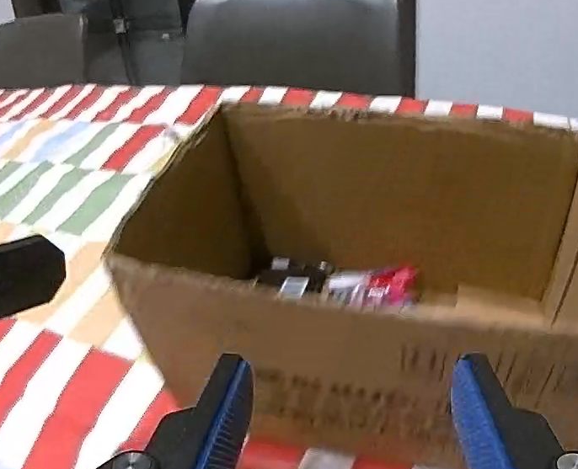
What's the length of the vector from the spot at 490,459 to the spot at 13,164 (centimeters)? 71.3 centimetres
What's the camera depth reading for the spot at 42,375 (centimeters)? 36.6 centimetres
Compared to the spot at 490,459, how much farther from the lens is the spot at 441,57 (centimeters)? 125.1 centimetres
